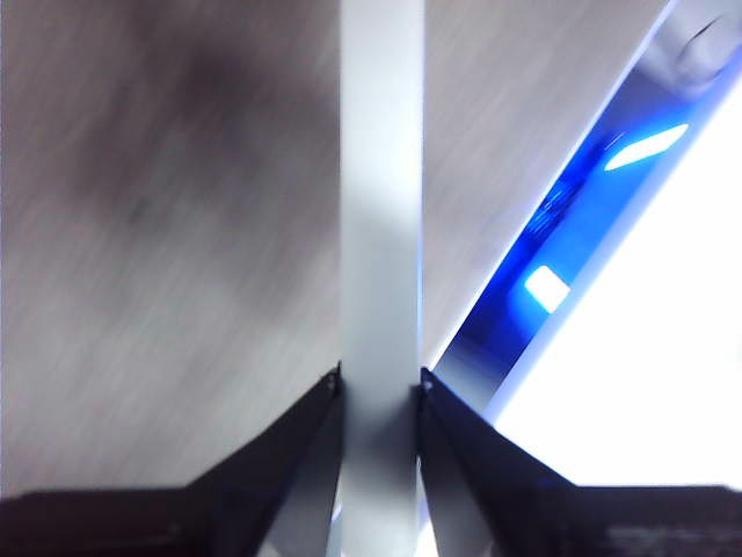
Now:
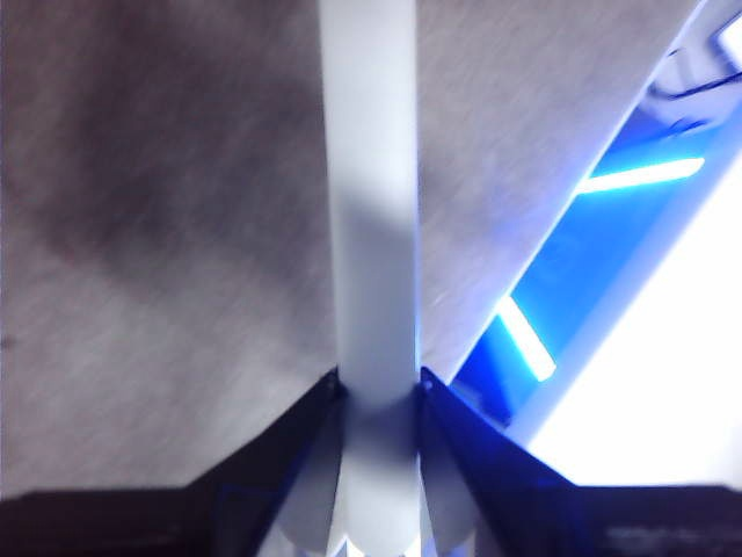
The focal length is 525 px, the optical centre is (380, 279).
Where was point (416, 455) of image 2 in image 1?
moved
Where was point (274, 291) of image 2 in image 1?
hidden
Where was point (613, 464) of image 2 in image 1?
[656, 326]
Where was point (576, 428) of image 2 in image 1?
[623, 292]
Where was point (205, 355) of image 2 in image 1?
[305, 221]
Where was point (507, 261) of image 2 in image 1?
[565, 139]
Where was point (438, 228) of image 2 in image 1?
[506, 109]
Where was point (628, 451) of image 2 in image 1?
[670, 314]
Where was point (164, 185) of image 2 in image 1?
[277, 72]
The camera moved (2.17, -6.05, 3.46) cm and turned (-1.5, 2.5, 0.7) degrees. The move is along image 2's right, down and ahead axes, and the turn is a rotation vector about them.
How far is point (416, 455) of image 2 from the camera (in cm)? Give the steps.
Same point in image 1: it moved, so can't triangulate
Estimated depth ≈ 11.7 cm
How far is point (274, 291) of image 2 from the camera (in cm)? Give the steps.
Same point in image 1: hidden, so can't triangulate
Estimated depth ≈ 19.5 cm
